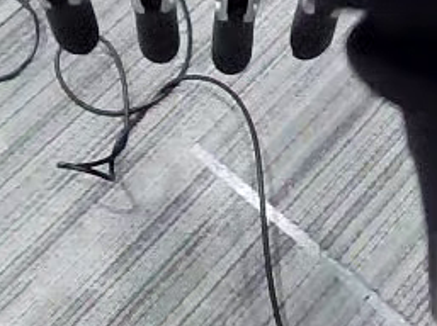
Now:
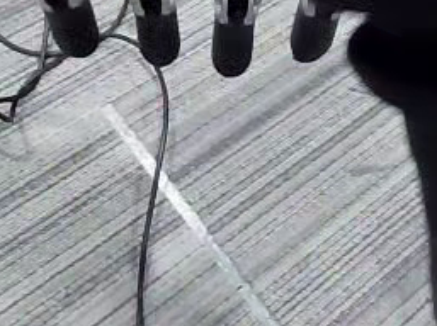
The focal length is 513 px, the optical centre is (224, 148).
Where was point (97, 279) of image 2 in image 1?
[225, 314]
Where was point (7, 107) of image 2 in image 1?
[107, 168]
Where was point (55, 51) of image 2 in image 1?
[136, 106]
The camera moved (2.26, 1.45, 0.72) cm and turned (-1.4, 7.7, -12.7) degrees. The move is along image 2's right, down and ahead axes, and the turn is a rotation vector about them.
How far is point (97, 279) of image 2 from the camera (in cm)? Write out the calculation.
In image 1: (225, 314)
Lens distortion: small
Without the rotation = (225, 314) rotated by (1.4, -7.7, 12.7) degrees = (121, 291)
Parallax in x = 121 - 97 = 24 px
Pixels from centre = 121 - 224 = -103 px
Depth = (focal length * move right - pixels from centre * move ahead) / parallax = (513 * 2.26 - (-103) * 0.72) / 24 = (1159.38 - (-74.16)) / 24 = 1233.54 / 24 = 51.4 cm
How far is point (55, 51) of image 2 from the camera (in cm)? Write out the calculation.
In image 1: (136, 106)
Lens distortion: small
Without the rotation = (136, 106) rotated by (1.4, -7.7, 12.7) degrees = (77, 65)
Parallax in x = 77 - 55 = 22 px
Pixels from centre = 77 - 224 = -147 px
Depth = (focal length * move right - pixels from centre * move ahead) / parallax = (513 * 2.26 - (-147) * 0.72) / 22 = (1159.38 - (-105.84)) / 22 = 1265.22 / 22 = 57.5 cm
